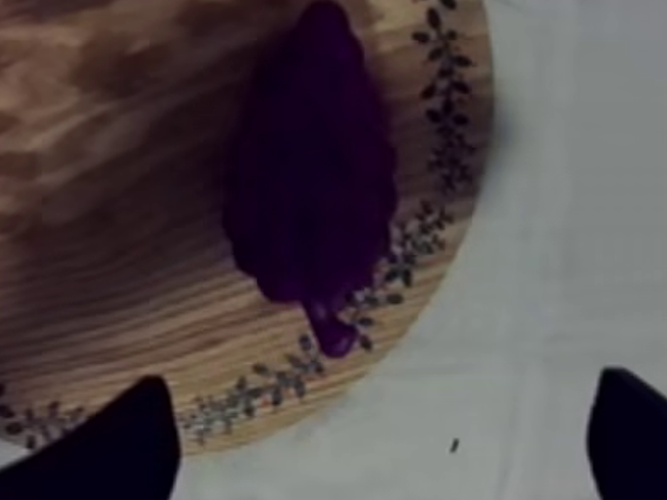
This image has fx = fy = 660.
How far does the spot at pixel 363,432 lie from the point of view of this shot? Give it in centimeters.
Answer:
approximately 30.0 centimeters
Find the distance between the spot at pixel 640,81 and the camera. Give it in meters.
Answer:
approximately 0.281 meters
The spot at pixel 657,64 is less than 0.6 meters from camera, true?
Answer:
yes
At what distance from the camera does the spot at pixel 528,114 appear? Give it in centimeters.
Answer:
approximately 27.4 centimeters
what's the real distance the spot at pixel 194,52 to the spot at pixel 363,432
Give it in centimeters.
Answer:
approximately 18.5 centimeters
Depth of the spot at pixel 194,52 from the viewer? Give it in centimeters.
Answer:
approximately 24.2 centimeters
